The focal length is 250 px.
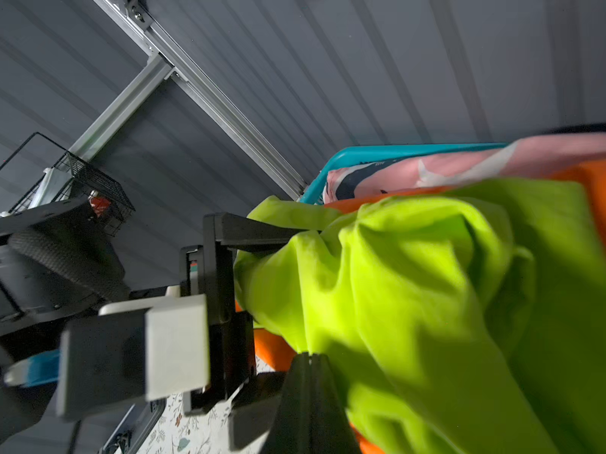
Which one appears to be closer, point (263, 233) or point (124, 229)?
point (263, 233)

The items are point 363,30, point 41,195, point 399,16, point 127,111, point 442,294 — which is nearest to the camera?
point 442,294

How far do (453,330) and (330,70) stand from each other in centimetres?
24.9

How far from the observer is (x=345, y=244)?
0.320ft

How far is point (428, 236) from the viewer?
0.282 ft

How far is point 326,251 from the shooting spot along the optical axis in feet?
0.368

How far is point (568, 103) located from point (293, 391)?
195mm

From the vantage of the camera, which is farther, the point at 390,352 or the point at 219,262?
the point at 219,262

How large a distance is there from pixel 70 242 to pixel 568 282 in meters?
0.237

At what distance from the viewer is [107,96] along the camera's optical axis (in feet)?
1.599

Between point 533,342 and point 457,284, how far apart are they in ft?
0.125

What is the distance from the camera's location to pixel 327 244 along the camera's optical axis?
119mm

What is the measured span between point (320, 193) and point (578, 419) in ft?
1.077

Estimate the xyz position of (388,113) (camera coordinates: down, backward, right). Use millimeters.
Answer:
(-102, -241, 83)

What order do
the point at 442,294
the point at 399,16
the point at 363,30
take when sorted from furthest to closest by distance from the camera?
the point at 363,30, the point at 399,16, the point at 442,294

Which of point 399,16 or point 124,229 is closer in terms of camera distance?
point 399,16

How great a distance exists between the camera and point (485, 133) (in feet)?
0.607

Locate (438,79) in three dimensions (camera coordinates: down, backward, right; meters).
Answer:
(-0.099, -0.176, 0.097)

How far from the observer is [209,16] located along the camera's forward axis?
1.065ft

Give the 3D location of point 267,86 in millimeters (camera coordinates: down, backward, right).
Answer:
(-191, -370, -51)

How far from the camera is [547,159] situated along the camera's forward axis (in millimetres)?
139

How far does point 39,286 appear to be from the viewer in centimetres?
14.9

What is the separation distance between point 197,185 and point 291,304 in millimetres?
502
